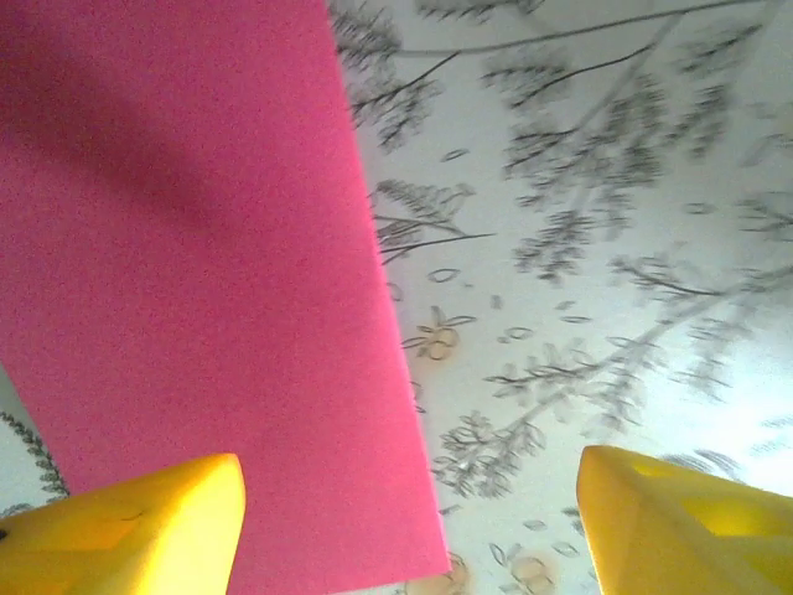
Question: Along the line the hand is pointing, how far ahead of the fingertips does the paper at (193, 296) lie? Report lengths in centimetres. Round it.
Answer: 3 cm

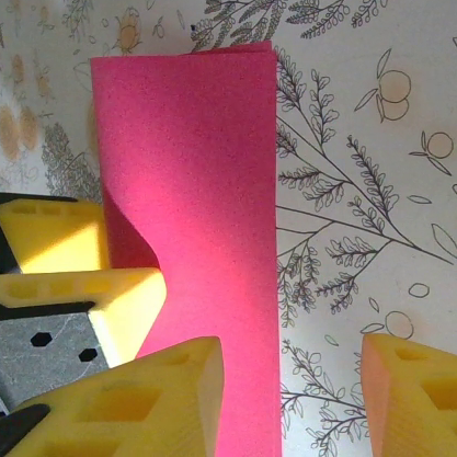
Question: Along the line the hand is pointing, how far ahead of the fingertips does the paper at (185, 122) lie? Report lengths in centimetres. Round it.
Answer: 9 cm

